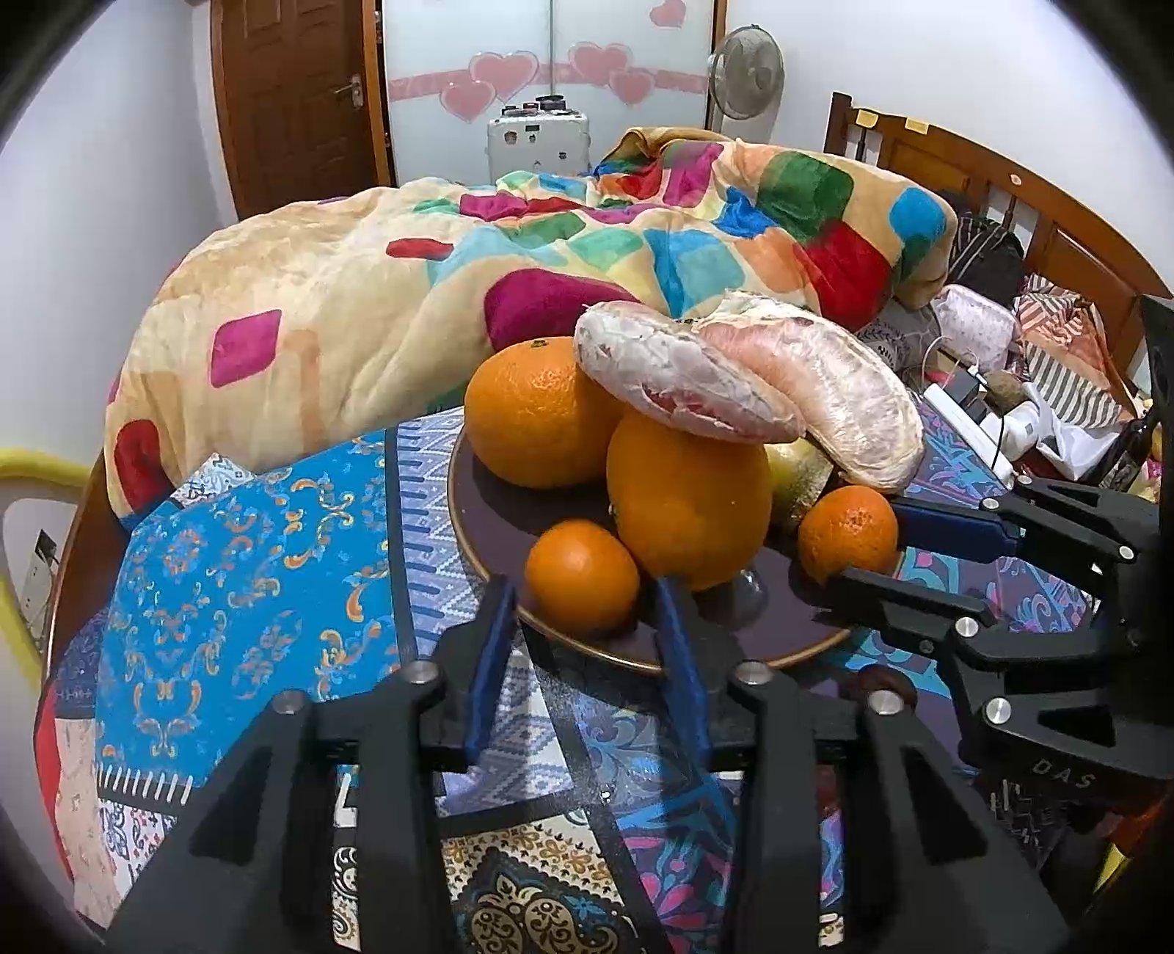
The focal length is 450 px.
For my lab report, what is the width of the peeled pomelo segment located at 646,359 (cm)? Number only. 2.1
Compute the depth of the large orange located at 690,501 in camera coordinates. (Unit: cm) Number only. 11.5
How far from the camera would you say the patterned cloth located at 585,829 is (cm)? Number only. 10.1
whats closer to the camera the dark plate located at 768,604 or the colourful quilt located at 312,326 dark plate
